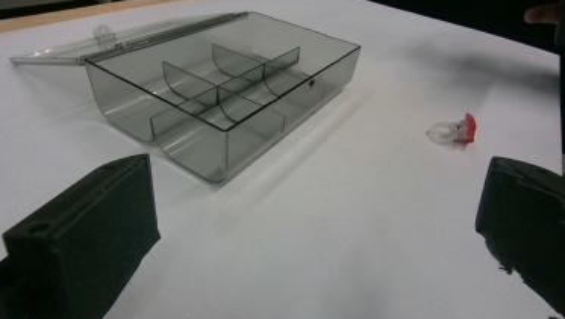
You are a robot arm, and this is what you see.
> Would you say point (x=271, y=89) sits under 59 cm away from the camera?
yes
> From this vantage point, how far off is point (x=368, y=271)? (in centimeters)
Approximately 16.9 cm.
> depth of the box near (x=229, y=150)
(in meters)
0.182 m or so.
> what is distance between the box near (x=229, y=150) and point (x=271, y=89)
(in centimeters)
Straight line: 13.1 cm.
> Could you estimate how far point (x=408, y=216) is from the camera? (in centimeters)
20.1 cm, roughly.
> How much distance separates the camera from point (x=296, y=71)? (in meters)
About 0.330 m from the camera.
